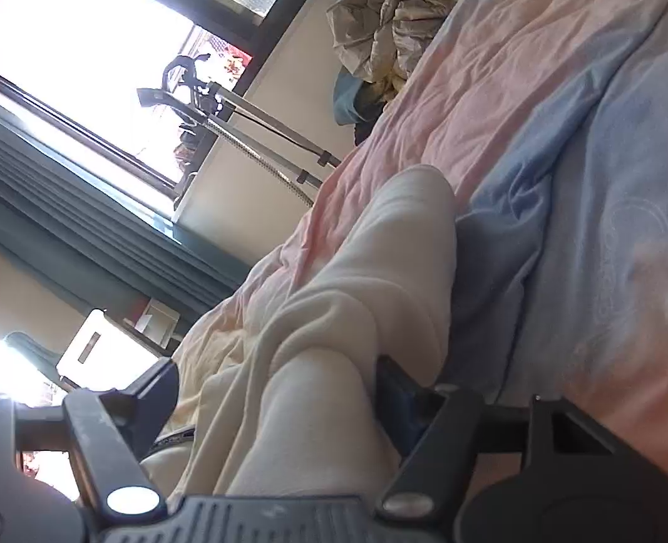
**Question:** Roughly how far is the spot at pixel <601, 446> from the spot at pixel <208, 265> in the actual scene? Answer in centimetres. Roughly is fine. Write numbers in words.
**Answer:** one hundred ninety-seven centimetres

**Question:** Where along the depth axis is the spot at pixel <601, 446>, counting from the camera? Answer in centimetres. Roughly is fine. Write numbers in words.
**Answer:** seven centimetres

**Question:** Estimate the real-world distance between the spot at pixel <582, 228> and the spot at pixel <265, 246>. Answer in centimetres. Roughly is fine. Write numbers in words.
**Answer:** one hundred eighty-five centimetres

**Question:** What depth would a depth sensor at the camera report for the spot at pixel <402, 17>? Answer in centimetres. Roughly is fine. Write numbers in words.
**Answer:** one hundred six centimetres

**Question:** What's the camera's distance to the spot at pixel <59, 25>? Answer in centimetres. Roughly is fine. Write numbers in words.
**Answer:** one hundred sixty-five centimetres

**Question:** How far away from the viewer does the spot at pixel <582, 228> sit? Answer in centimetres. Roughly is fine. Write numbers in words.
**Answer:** twenty centimetres

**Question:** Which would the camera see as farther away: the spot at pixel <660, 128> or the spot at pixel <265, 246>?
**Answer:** the spot at pixel <265, 246>

